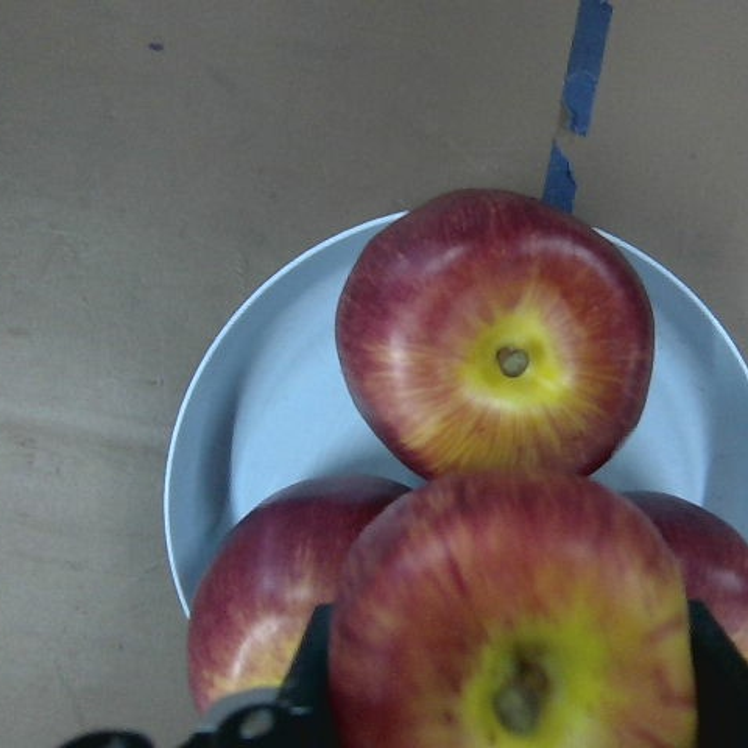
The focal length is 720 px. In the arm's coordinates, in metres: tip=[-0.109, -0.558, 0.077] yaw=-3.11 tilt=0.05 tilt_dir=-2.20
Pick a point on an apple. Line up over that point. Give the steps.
Apple: pixel (513, 639)
Where the gripper would land: (485, 537)
Error right in the picture ≈ -0.002 m
Error up in the picture ≈ 0.021 m (as if seen from straight overhead; perspective puts the point's pixel below the landing spot)
Picture right, in the arm's axes = (cos(yaw), sin(yaw)) = (cos(-3.11), sin(-3.11)) = (-1.000, -0.032)
Picture up, in the arm's axes = (-sin(yaw), cos(yaw)) = (0.032, -1.000)
Move = error right × picture right + error up × picture up = -0.002 × (-1.000, -0.032) + 0.021 × (0.032, -1.000) = (0.003, -0.021) m
New position = tip + move = (-0.109, -0.558) + (0.003, -0.021) = (-0.106, -0.579) m
Distance to move = √(0.003² + (-0.021)²) = 0.021 m
Lined up to begin with (within 0.02 m)? 0.021 ≥ 0.02, so no
